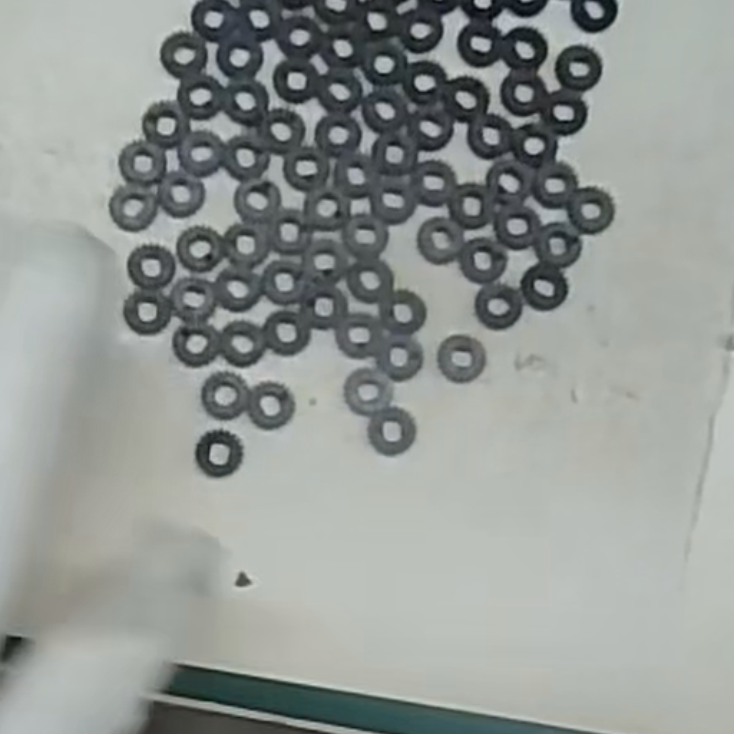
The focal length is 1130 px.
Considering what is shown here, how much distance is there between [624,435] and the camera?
26.2cm

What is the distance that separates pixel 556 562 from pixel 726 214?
89 millimetres

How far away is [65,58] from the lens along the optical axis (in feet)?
0.834

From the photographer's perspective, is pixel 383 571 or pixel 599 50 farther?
pixel 599 50

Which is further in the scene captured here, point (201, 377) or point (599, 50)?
point (599, 50)

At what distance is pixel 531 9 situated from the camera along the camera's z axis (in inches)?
10.73

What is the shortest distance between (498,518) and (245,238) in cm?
8.4

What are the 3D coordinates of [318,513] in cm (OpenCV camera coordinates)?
(-1.1, 3.3, 24.8)

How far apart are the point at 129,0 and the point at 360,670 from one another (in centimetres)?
15.9

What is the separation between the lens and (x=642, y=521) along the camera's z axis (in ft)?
0.855

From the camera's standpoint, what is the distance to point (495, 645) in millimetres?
250

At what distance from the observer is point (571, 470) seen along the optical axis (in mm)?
259

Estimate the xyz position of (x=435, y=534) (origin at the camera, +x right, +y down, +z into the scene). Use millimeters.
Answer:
(14, 37, 251)

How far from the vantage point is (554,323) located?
26.1 centimetres

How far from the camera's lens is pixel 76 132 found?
0.252 metres

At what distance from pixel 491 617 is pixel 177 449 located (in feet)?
0.258

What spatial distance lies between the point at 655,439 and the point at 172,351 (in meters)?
0.110

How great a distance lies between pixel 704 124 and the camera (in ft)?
0.906

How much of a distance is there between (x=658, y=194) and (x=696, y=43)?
1.43 inches

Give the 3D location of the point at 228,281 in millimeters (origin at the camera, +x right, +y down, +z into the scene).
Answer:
(-31, -19, 252)
